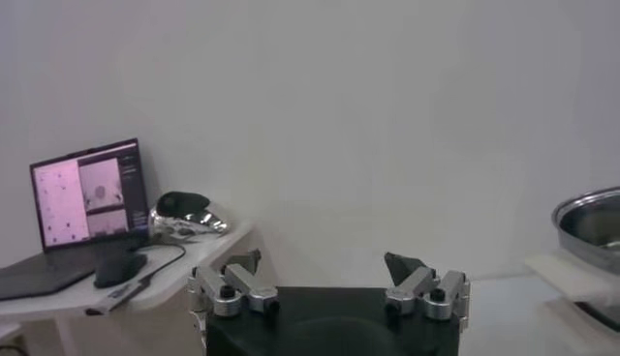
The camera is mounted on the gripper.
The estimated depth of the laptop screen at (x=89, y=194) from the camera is 0.829 m.
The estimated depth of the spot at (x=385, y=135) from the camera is 0.674 m.
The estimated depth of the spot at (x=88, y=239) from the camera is 0.834 m.
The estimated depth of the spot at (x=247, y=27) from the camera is 0.710 m.
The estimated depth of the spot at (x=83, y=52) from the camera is 0.817 m.
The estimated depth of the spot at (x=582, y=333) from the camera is 0.301 m.
